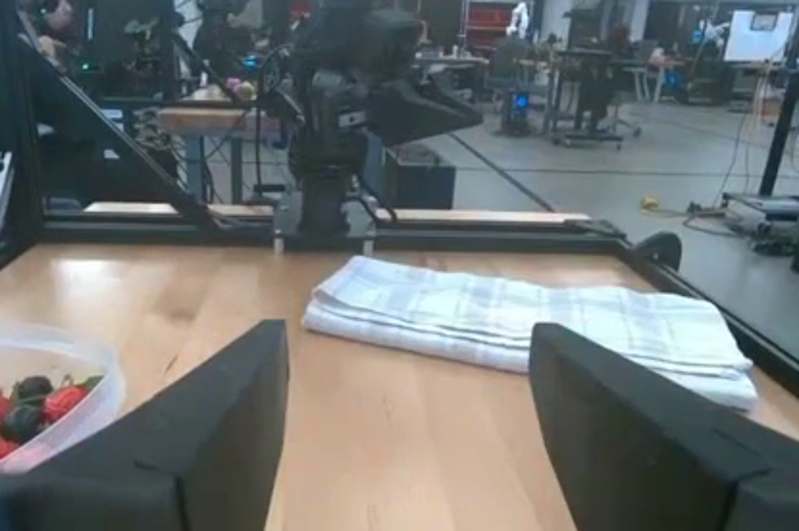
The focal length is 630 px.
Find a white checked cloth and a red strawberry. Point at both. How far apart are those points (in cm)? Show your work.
White checked cloth: pixel (459, 316), depth ≈ 54.5 cm
Red strawberry: pixel (62, 401), depth ≈ 35.8 cm
Offset in the image plane ≈ 26.4 cm
Depth offset = 54.5 - 35.8 = 18.7 cm
Total distance = √(offset in the image plane² + depth offset²) = √(26.4² + 18.7²) = 32.4 cm
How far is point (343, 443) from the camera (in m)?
0.396
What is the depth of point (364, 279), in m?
0.606
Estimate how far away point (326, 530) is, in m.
0.326
